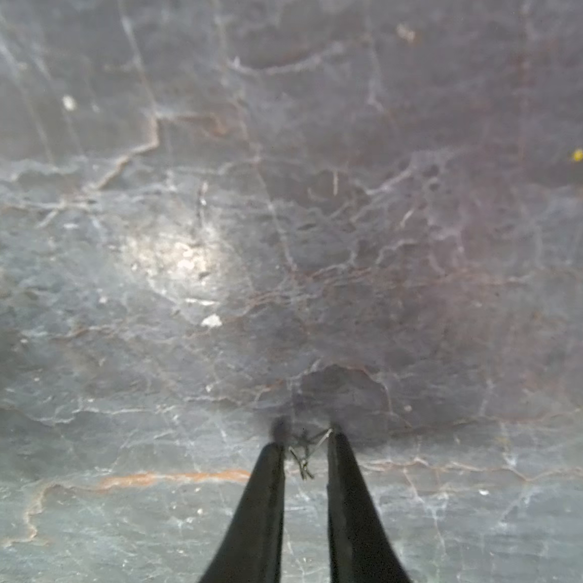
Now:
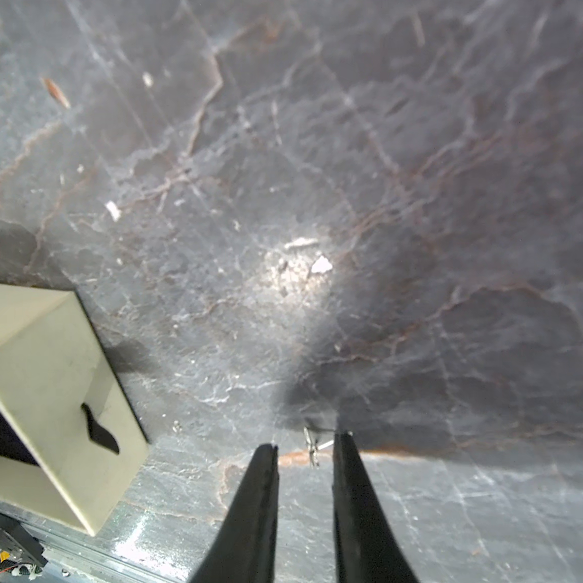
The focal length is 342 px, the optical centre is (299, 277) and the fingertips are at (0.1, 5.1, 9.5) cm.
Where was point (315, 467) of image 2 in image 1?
[156, 487]
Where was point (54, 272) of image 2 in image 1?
out of view
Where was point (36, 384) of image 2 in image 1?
out of view
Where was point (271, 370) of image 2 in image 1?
[134, 399]
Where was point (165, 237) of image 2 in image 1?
[40, 253]
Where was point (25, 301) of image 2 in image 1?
out of view
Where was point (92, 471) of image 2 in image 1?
out of view
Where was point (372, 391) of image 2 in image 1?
[230, 426]
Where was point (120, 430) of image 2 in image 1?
out of view
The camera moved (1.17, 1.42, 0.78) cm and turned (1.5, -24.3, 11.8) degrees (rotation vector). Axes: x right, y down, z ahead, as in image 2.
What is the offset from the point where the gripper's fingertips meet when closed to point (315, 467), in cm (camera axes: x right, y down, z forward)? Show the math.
In image 1: (156, 487)
Lens distortion: small, but non-square pixels can throw off triangulation
Estimated depth ≈ 10.9 cm
Right of the camera ≈ 0.5 cm
Down from the camera ≈ 5.6 cm
Offset = (right, down, depth) − fingertips = (0.5, 5.6, 10.9) − (0.1, 5.1, 9.5) = (0.4, 0.5, 1.4) cm
Would closing now pinch that exact spot? maybe
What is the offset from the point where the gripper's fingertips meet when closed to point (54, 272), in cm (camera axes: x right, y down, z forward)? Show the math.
In image 1: out of view, so can't triangulate
Estimated depth ≈ 10.4 cm
Right of the camera = (x − centre x) × depth ÷ focal length = (54 − 299) × 10.4 ÷ 342 = -7.5 cm
Down from the camera = (y − centre y) × depth ÷ focal length = (272 − 277) × 10.4 ÷ 342 = -0.2 cm
Offset = (right, down, depth) − fingertips = (-7.5, -0.2, 10.4) − (0.1, 5.1, 9.5) = (-7.6, -5.3, 0.9) cm
Would closing now pinch that exact spot? no
